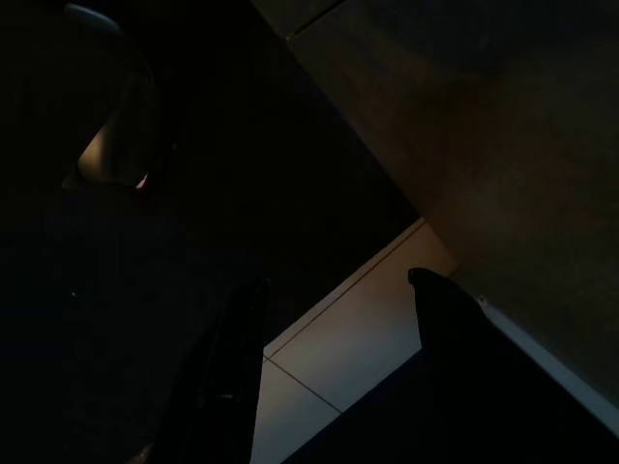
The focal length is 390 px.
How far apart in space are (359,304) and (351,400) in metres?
0.206

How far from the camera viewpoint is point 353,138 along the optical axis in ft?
1.966

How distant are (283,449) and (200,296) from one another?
384mm

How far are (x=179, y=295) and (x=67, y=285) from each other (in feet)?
0.538

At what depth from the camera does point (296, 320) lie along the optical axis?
2.240 ft

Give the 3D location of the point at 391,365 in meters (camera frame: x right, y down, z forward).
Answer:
(0.156, 0.266, 0.750)

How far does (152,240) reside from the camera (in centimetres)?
59.2

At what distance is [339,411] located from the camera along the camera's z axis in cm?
76.1

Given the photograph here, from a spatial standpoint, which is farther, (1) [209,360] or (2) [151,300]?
(2) [151,300]

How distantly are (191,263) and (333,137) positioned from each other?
293mm

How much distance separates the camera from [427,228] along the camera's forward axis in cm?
66.6

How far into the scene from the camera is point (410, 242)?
2.185ft

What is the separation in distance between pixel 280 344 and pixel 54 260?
0.382m

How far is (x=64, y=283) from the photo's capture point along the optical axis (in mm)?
588

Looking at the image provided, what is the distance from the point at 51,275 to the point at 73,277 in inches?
1.18

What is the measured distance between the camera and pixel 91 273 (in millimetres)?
592

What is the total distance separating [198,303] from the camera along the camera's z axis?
63.6 cm

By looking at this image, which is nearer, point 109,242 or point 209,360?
point 209,360

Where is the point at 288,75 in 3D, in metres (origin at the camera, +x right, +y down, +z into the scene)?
(-0.030, -0.216, 0.558)

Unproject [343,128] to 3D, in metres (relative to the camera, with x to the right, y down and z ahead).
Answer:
(0.052, -0.151, 0.595)
